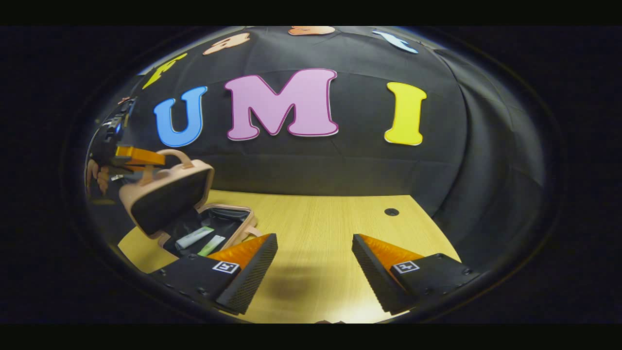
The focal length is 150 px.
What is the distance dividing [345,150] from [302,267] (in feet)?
1.32

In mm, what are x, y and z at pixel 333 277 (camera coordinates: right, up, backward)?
(48, -226, -260)

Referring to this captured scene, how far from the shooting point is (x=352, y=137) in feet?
1.39

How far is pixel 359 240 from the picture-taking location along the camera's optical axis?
12.7 centimetres

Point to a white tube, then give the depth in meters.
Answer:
(194, 236), 0.306 meters

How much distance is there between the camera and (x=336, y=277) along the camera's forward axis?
257 millimetres

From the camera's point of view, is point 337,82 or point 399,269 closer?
point 399,269

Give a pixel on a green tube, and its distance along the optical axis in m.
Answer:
(211, 245), 0.308 m

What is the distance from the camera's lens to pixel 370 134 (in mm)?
408

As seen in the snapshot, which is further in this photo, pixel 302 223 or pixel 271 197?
pixel 271 197

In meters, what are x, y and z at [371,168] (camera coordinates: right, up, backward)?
(0.213, 0.072, -0.490)

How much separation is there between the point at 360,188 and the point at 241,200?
1.603 feet

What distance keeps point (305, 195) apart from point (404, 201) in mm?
425

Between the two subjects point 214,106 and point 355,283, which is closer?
point 355,283

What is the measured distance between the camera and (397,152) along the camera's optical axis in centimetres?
43.8

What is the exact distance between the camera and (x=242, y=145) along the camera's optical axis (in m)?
0.46

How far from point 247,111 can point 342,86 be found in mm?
304

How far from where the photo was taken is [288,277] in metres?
0.26

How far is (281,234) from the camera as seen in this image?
1.306 feet
